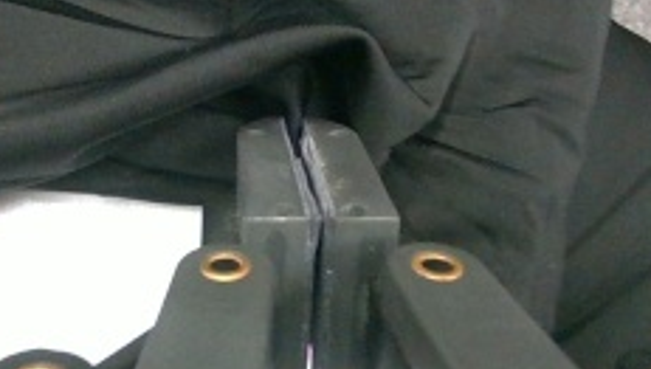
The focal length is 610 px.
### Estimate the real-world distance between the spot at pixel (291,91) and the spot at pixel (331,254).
0.051 m

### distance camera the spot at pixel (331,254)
0.081 m

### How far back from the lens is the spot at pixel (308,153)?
0.101 m

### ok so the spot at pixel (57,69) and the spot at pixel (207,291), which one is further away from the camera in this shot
the spot at pixel (57,69)

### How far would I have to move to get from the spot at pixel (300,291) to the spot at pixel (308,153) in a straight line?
0.027 m

